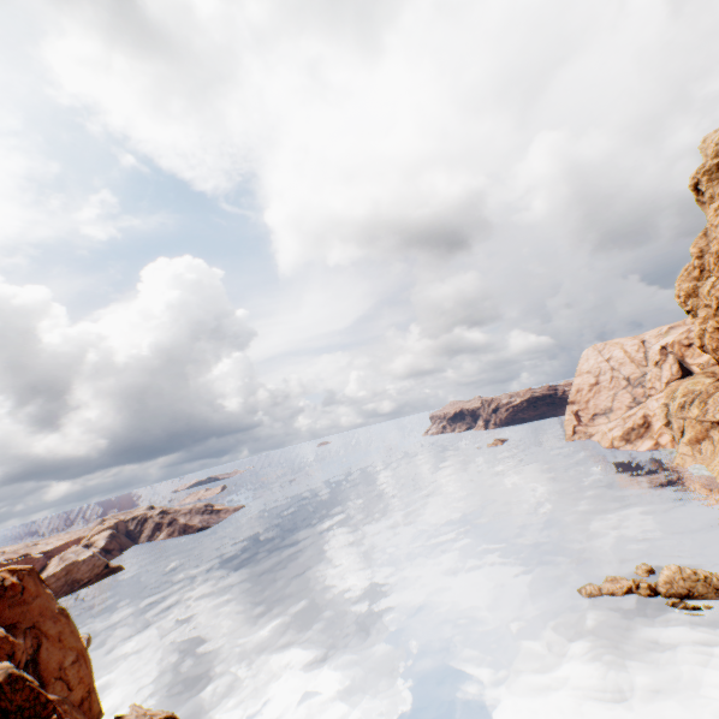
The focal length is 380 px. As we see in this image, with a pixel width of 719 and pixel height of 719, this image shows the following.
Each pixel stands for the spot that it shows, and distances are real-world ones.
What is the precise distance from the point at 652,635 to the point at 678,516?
2866 cm

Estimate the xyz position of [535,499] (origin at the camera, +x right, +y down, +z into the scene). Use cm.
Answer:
(3595, 2851, 7868)

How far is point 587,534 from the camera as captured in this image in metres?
58.4

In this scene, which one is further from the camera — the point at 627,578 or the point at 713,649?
the point at 627,578

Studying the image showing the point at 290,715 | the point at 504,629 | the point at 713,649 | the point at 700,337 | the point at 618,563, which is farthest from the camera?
the point at 618,563

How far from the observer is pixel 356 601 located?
56527 mm

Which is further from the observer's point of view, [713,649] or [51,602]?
[51,602]

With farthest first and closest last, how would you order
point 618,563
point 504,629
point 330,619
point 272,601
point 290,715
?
point 272,601, point 330,619, point 618,563, point 504,629, point 290,715

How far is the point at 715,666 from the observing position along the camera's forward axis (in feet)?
102

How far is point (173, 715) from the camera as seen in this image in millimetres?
41521

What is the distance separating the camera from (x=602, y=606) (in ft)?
136

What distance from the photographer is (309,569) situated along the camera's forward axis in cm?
7321

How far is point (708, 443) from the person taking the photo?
7309 cm

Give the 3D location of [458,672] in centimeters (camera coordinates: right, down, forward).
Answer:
(961, 3021, 3764)

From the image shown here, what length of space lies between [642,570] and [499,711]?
25641mm

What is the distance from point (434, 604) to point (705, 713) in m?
28.1

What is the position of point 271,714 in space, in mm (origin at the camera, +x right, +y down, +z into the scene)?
(-8698, 35102, 38769)

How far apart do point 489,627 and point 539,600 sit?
718 cm

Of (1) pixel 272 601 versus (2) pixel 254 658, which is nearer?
(2) pixel 254 658

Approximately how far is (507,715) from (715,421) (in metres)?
71.1

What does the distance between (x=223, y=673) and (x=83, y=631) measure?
43.5 metres

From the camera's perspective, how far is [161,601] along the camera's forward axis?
76697 millimetres

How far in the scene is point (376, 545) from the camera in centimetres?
7656
